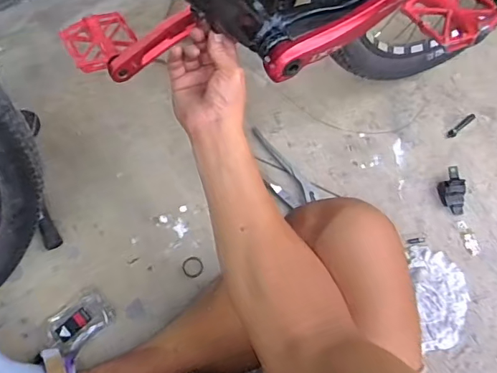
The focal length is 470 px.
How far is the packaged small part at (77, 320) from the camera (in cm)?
72.0
